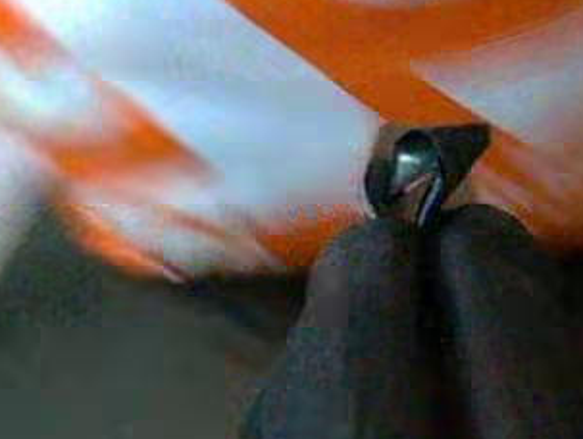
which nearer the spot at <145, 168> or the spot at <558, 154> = the spot at <558, 154>
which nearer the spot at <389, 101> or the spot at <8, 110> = the spot at <389, 101>
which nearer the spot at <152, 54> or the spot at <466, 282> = the spot at <466, 282>
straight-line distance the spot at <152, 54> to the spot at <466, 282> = 196 millimeters
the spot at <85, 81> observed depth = 275 millimeters
